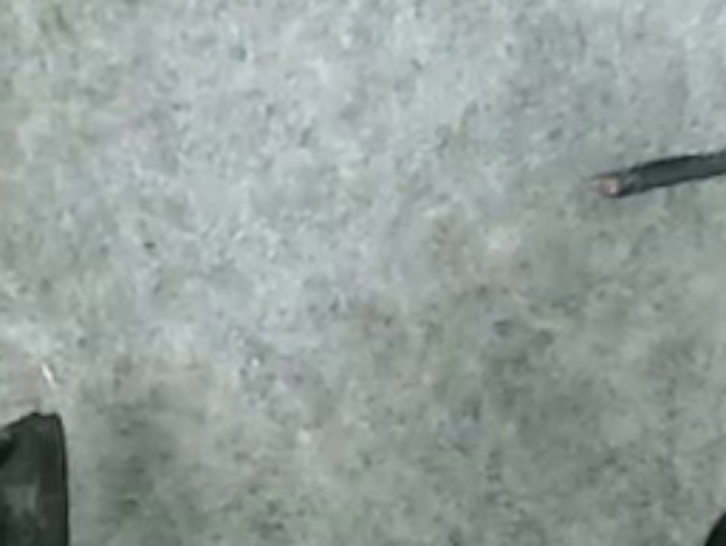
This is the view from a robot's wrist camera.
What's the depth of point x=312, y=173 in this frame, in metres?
0.163 m.
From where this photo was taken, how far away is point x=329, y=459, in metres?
0.166 m.
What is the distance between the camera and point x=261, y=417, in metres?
0.163 m.
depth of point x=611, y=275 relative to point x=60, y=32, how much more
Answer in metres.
0.030 m.
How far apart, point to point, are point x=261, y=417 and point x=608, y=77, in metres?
0.064 m.
